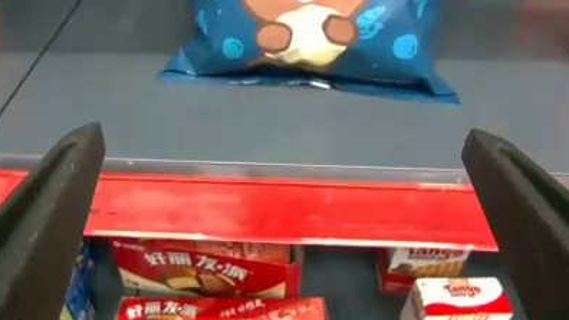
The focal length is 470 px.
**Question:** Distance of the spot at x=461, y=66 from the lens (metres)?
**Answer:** It's about 0.343 metres away.

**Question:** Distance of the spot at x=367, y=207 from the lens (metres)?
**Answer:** It's about 0.268 metres away.

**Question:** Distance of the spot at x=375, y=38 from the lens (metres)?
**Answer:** It's about 0.273 metres away.

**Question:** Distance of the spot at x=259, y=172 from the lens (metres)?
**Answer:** It's about 0.258 metres away.

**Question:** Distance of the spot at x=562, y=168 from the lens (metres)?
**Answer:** It's about 0.270 metres away.

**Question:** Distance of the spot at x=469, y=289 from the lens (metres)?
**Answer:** It's about 0.498 metres away.

